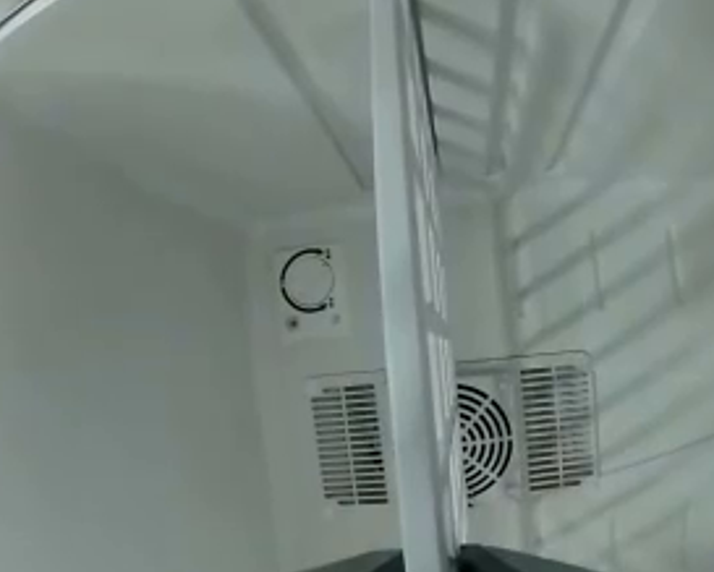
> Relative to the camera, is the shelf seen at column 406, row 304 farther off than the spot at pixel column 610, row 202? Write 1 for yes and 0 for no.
0
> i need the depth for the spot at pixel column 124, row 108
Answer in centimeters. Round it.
16 cm from the camera.
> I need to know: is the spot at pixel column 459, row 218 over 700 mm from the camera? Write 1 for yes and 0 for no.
0
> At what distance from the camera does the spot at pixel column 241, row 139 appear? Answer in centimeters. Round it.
Around 20 cm.
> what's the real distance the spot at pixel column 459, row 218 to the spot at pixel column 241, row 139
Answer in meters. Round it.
Roughly 0.14 m.
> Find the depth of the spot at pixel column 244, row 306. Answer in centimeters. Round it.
It's 29 cm away.
